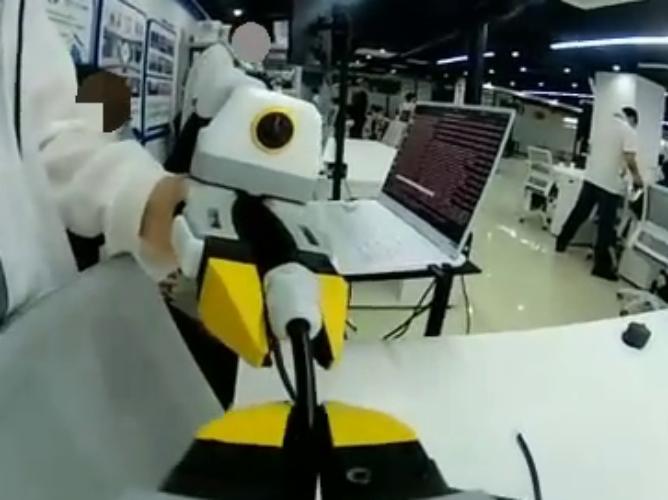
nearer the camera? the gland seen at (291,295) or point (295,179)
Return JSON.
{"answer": "gland seen at (291,295)"}
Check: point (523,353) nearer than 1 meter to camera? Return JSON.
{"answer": true}
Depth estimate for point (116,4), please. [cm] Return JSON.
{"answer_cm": 209}
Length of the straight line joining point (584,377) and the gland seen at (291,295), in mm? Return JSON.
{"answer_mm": 632}
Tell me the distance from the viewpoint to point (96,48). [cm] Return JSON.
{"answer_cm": 199}
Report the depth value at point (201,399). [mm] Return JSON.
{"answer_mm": 403}
